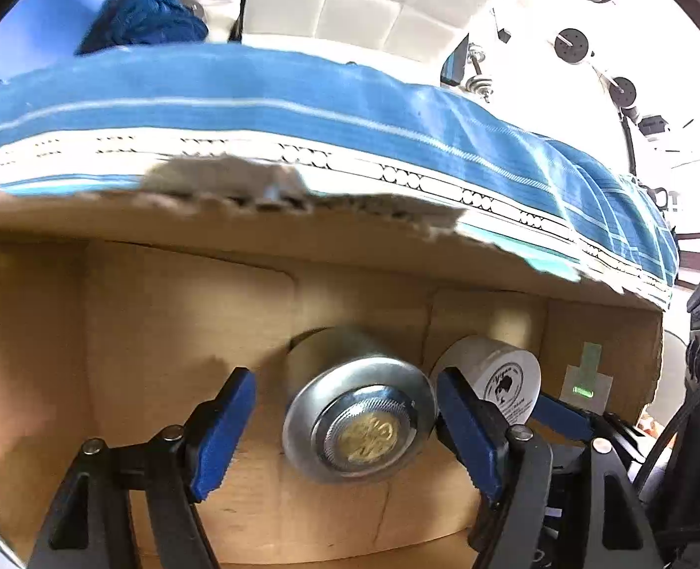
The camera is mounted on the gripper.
**Given the silver metal tin at (359, 415) and pixel (421, 348), return the one closer to the camera.**
silver metal tin at (359, 415)

**From where the camera sits, does pixel (566, 347) lie nearer than the open cardboard box at (145, 310)? True or false?**
false

**how far is the silver metal tin at (359, 415) from the open cardboard box at (145, 310) in real life
(in centimetres)**
11.2

**Note to self: check how much farther pixel (471, 520) is from the camera than pixel (389, 439). (in centimetres)**
9.7

**How far back from the lens is pixel (545, 307)? (in centimetres)**
20.2

**Now find how far pixel (471, 520) is from pixel (421, 348). (in centimetres)**
20.8

**For this image, is pixel (467, 493) less than 10 cm away from the camera? True or false?**
false

**If you measured straight from pixel (566, 347) to pixel (389, 439) with a ruler, what would you get? (in centimetres)**
16.3

